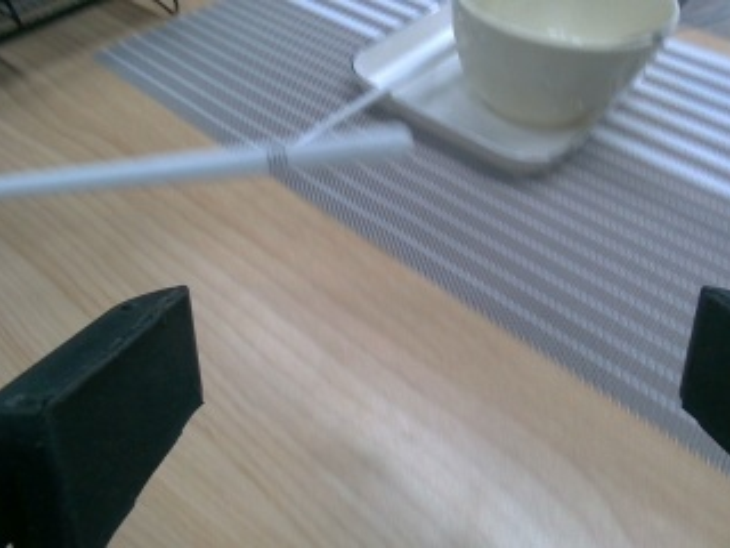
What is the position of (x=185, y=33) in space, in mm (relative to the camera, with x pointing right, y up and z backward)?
(-131, 178, -372)

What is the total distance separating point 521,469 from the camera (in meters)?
0.178

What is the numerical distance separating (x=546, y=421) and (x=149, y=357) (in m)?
0.161

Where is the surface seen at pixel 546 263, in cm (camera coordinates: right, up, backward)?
(8.7, 0.5, -23.4)

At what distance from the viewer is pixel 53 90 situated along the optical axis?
13.00 inches

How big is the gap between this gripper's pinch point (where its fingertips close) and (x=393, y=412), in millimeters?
94

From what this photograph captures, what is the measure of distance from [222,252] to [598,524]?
194mm

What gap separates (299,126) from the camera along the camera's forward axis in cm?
30.0

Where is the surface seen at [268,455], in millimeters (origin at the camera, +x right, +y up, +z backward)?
(-35, -67, -184)

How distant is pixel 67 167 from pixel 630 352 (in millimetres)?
304

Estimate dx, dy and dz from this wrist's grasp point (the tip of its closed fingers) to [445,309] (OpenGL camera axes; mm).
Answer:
(21, -9, -109)

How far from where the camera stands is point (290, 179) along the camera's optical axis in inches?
10.75

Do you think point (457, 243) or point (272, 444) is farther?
point (457, 243)

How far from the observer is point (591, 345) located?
0.678 ft

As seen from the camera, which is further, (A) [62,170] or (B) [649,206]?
(A) [62,170]

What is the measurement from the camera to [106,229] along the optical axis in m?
0.255

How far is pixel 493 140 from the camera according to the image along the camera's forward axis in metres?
0.284

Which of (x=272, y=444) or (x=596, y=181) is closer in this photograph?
(x=272, y=444)

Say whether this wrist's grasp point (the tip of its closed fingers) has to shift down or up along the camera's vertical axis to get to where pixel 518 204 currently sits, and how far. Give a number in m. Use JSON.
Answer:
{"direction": "up", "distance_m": 0.043}

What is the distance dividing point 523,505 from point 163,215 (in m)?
0.213

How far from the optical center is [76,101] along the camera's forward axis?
32.2 centimetres

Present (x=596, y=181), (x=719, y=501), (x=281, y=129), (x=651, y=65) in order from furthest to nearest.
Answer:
1. (x=651, y=65)
2. (x=281, y=129)
3. (x=596, y=181)
4. (x=719, y=501)

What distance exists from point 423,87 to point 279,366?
207 millimetres

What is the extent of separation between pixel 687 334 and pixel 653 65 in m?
0.226

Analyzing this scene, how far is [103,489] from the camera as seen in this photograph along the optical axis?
0.063m

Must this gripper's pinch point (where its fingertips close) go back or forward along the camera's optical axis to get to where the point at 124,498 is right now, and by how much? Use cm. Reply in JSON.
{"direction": "back", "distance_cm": 4.4}

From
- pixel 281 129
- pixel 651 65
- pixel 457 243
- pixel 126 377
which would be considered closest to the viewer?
pixel 126 377
